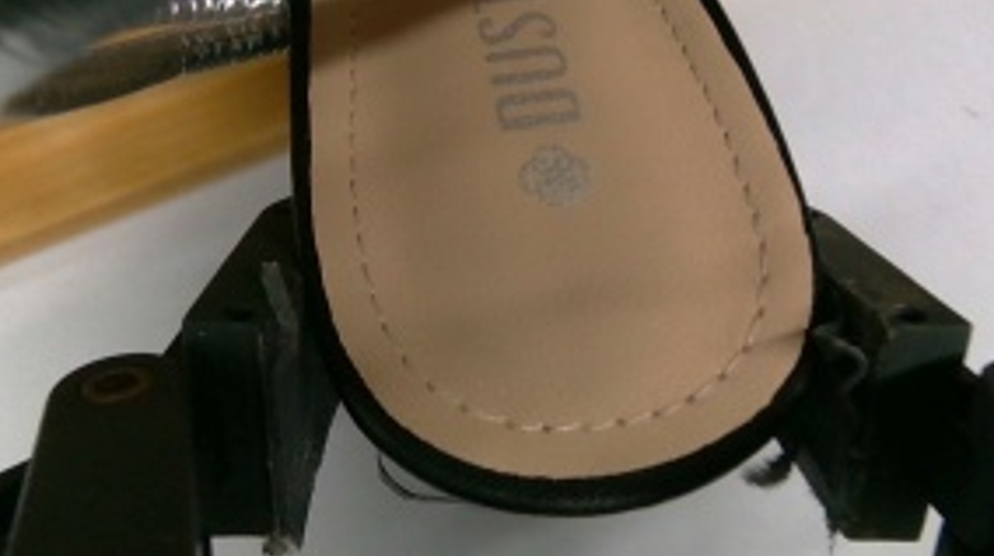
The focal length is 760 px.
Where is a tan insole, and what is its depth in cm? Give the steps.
Pixel: (554, 204)
Edge pixels: (323, 272), (747, 88)
Apparent size = √((747 - 323)² + (272 - 88)²) = 462 px
Real size ≈ 5.4 cm
Depth = focal length × real size / apparent size = 760 × 5.4 / 462 = 8.9 cm
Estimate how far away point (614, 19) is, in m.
0.096
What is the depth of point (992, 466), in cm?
6.2
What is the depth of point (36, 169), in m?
0.131
